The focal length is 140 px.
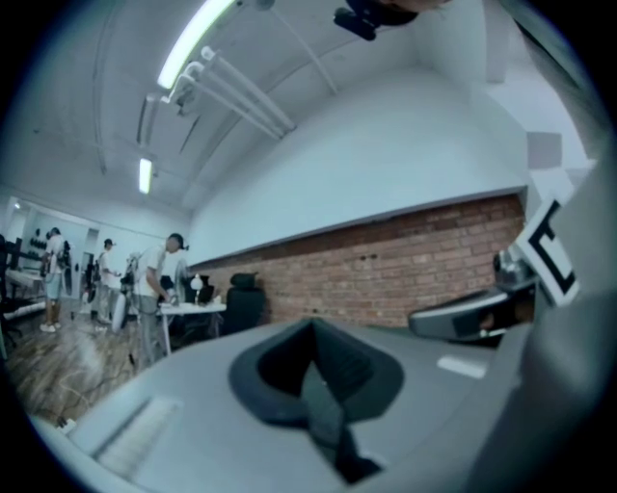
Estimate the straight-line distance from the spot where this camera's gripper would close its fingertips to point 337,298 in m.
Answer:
0.907

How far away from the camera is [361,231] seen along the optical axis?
939 mm

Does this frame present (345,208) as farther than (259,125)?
No

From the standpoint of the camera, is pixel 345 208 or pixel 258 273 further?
pixel 258 273

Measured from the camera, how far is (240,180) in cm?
188.9

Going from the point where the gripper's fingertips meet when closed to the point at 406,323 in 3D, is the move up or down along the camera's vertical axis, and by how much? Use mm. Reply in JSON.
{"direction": "down", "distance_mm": 379}

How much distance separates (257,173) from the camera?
1625mm

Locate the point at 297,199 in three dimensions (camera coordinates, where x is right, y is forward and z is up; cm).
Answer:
(-9.6, 114.3, 38.5)

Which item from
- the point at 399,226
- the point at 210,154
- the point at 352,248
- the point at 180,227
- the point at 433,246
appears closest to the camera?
the point at 433,246

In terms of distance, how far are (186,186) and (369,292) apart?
3.944m

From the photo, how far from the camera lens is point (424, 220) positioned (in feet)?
2.362

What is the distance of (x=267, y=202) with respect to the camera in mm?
1375

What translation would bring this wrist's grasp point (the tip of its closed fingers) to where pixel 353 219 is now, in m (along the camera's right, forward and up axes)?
(0.259, 0.737, 0.223)

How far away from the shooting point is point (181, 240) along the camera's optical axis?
1.408m

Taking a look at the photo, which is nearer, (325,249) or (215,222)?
(325,249)

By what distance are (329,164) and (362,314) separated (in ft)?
3.602

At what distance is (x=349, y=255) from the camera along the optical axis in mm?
958

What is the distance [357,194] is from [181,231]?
167.72 inches

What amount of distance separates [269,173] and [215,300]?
5.723ft

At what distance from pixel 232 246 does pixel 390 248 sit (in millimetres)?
1643

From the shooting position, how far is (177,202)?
3.019 metres

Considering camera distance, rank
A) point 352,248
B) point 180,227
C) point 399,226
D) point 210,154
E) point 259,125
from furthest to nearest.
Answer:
1. point 180,227
2. point 210,154
3. point 259,125
4. point 352,248
5. point 399,226

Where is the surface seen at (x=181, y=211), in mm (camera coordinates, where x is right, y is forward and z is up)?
(-3448, 3123, 969)

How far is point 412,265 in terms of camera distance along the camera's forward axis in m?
0.727

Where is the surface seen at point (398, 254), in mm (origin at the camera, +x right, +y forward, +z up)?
(531, 782, -46)

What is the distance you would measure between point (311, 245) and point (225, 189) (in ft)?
6.729

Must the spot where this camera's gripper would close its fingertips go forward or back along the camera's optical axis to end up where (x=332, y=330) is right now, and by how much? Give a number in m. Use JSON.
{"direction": "back", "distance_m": 0.021}
